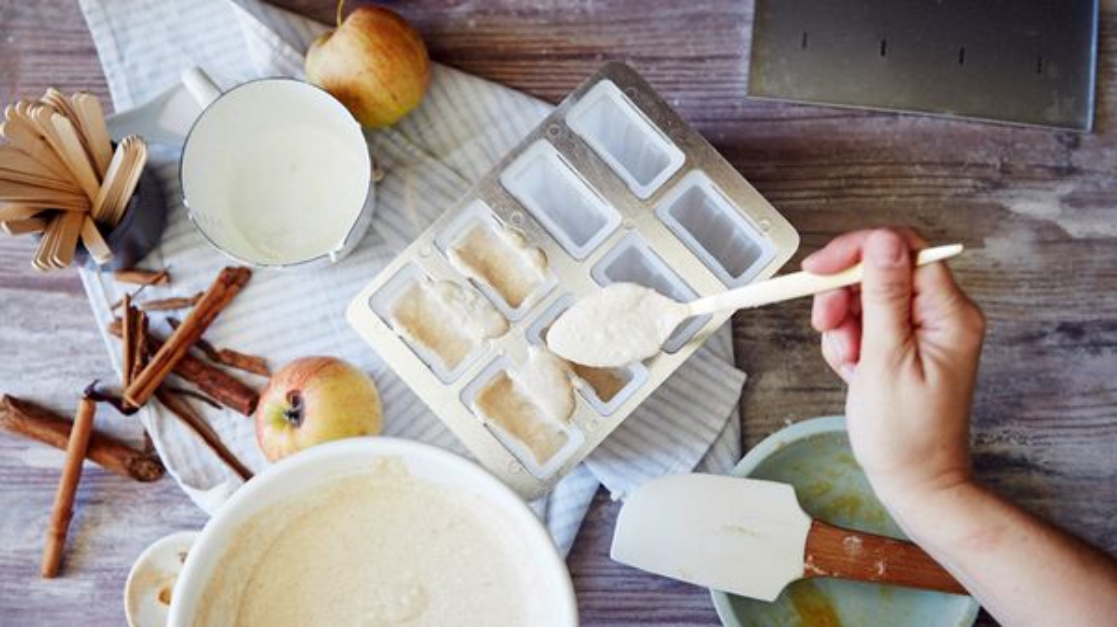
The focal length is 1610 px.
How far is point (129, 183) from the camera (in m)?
0.917
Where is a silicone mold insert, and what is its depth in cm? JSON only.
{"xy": [425, 324], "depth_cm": 92.2}
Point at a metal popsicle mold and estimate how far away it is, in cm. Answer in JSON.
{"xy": [585, 253], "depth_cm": 92.1}
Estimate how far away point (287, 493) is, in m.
0.852
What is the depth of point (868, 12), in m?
0.976
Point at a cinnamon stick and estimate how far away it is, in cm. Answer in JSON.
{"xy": [67, 488], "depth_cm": 95.6}
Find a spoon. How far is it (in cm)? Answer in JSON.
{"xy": [659, 315], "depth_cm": 89.2}
